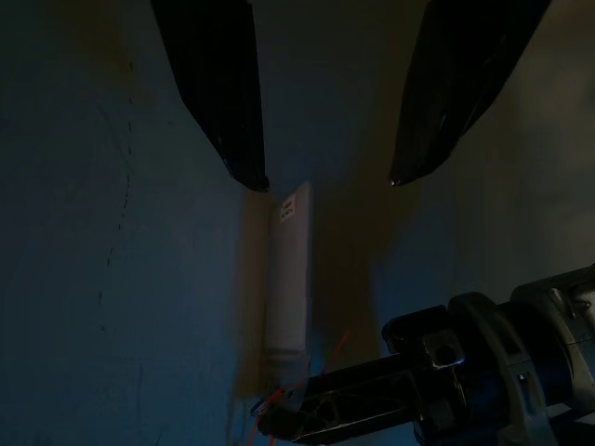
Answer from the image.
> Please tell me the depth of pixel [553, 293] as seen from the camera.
Roughly 14.5 cm.
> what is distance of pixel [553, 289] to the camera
About 14.6 cm from the camera.
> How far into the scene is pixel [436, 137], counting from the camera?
The depth is 8.1 cm.
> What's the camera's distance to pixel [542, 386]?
13.5 cm, roughly.
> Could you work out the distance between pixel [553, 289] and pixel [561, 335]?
~1.9 cm
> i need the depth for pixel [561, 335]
It's about 13.8 cm away.
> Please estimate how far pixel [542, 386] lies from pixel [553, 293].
Estimated: 3.6 cm.
